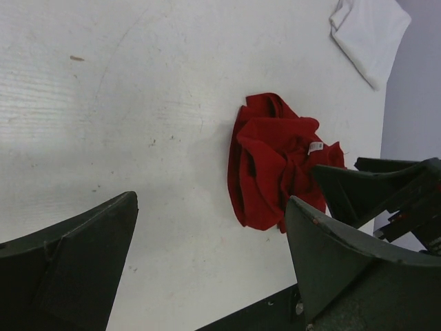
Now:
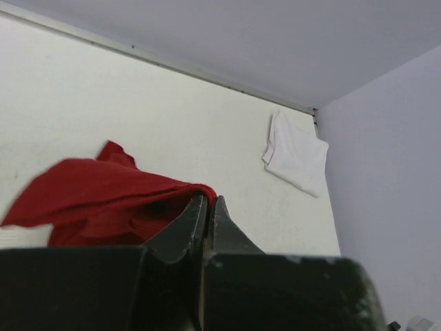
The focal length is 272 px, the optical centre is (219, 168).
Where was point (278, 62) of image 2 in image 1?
out of view
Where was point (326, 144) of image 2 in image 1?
[409, 17]
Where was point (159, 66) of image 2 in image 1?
out of view
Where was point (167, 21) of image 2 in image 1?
out of view
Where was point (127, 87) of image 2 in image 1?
out of view
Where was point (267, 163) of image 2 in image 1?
[336, 27]
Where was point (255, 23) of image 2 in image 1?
out of view
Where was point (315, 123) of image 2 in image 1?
out of view
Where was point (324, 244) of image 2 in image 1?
[368, 148]
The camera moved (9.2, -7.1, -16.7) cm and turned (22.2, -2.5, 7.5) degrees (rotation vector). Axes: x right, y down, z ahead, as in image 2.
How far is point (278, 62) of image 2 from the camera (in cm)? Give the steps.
In image 1: out of view, so can't triangulate
Depth by eye ≈ 71.8 cm
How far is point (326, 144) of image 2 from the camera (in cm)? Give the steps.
In image 1: (409, 17)
Lens distortion: small
Corrected for the turn = (409, 17) rotated by (-22.2, 2.5, -7.5) degrees = (387, 112)
Disparity in x = 387 - 326 = 61 px
Pixels from centre = 387 - 219 = 168 px
Depth = (focal length * move right - pixels from centre * move ahead) / disparity = (272 * 9.2 - 168 * (-16.7)) / 61 = (2502.4 - (-2805.6)) / 61 = 5308 / 61 = 87.0 cm
